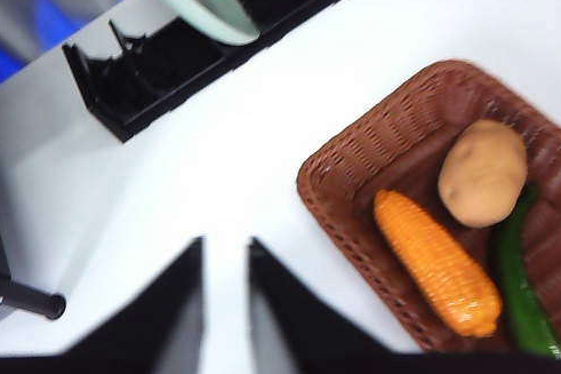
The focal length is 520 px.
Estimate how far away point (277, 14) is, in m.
0.635
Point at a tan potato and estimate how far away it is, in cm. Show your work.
Position in the image: (482, 177)
Edges: (461, 222), (506, 125)
Span in pixels = √((506 − 461)² + (222 − 125)²) = 107 px
Actual span ≈ 8.6 cm
Depth = focal length × actual span / span in pixels = 520 × 8.6 / 107 = 41.8 cm
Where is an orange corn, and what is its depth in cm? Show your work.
Position in the image: (462, 294)
Edges: (380, 189), (491, 332)
Span in pixels = √((491 − 380)² + (332 − 189)²) = 181 px
Actual span ≈ 13.9 cm
Depth = focal length × actual span / span in pixels = 520 × 13.9 / 181 = 39.9 cm
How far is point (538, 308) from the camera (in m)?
0.380
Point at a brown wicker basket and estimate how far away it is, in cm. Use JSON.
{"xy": [395, 148], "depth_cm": 50.5}
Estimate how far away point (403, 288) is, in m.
0.419
